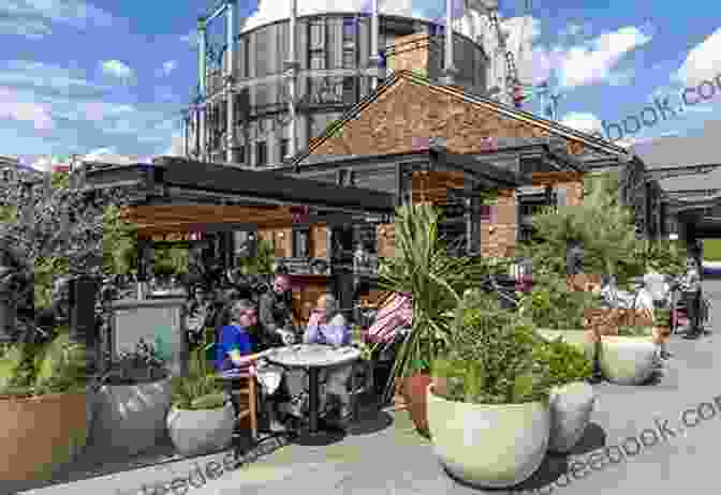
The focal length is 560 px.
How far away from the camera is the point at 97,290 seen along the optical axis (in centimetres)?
416

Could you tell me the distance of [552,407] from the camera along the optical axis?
3.88 meters

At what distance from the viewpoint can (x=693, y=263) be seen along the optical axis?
10.0 metres

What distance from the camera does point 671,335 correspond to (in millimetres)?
9844

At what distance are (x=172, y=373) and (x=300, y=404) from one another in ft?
3.54

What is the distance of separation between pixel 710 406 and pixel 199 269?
972 centimetres

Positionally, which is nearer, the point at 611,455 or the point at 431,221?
the point at 611,455

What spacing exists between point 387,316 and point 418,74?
10.9 m

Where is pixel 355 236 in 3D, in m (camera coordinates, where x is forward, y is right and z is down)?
(14.73, -0.13, -0.30)

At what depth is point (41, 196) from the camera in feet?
13.0

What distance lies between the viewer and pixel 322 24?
32188 millimetres

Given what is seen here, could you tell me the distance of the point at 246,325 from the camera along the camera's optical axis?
4.70 meters

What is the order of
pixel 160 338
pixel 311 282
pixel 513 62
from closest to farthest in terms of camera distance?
1. pixel 160 338
2. pixel 311 282
3. pixel 513 62

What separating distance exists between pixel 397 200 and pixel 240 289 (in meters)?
3.27

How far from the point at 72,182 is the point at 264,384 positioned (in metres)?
2.11

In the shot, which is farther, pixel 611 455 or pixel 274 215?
pixel 274 215

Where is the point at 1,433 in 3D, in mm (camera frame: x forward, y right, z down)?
(3426, -2194, 1138)

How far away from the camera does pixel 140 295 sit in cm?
648

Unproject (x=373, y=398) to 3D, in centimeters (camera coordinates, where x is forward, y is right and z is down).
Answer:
(555, 13, 149)

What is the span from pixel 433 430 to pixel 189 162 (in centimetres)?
268

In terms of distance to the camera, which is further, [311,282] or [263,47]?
[263,47]

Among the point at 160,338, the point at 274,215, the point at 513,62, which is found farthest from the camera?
the point at 513,62

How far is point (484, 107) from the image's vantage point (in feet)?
43.5
